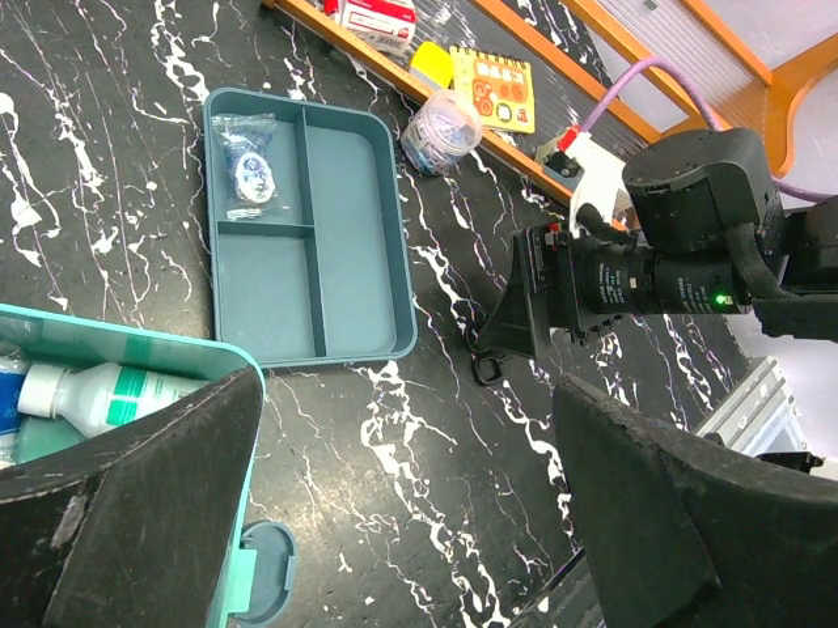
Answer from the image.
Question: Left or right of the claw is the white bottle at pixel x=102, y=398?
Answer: left

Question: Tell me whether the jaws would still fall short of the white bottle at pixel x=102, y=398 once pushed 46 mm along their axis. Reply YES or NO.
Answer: YES

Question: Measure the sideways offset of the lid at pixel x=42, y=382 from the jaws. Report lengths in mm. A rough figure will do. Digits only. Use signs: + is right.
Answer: -204

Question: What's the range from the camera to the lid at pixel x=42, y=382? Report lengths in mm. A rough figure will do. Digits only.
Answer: 284

